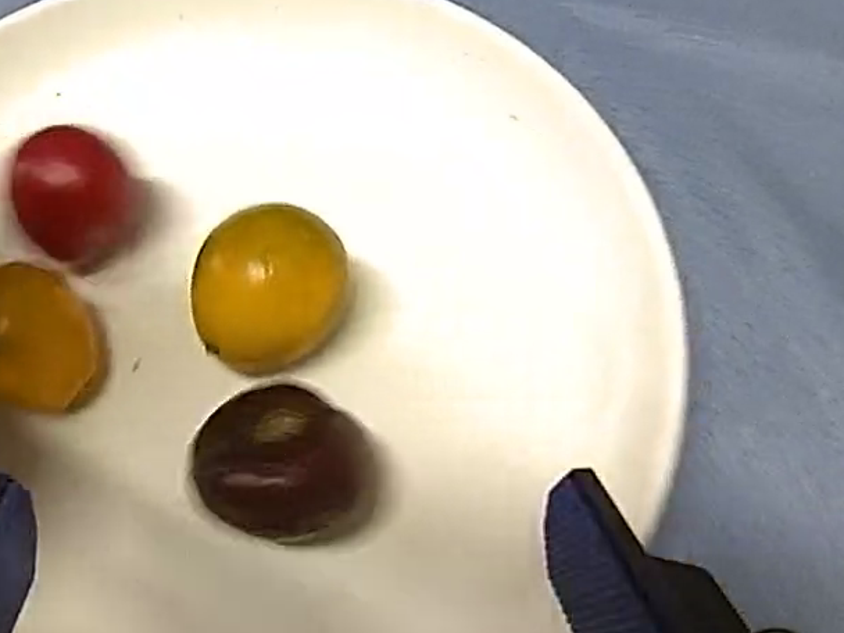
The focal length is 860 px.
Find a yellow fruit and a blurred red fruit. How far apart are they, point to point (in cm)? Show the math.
Yellow fruit: pixel (271, 286), depth ≈ 20.1 cm
Blurred red fruit: pixel (72, 193), depth ≈ 21.9 cm
Gap across the image ≈ 5.8 cm
Depth gap = 21.9 - 20.1 = 1.8 cm
Total distance = √(gap across the image² + depth gap²) = √(5.8² + 1.8²) = 6.1 cm
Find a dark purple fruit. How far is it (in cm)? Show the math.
Location: (285, 464)
Edge pixels: (192, 445), (378, 482)
Size in the image = √((378 - 192)² + (482 - 445)²) = 190 px
Real size ≈ 4.3 cm
Distance from the camera = focal length × real size / size in the image = 860 × 4.3 / 190 = 19.5 cm
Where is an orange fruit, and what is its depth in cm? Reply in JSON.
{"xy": [22, 336], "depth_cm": 20.3}
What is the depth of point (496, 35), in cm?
24.4
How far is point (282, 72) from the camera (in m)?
0.27
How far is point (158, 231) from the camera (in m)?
0.25
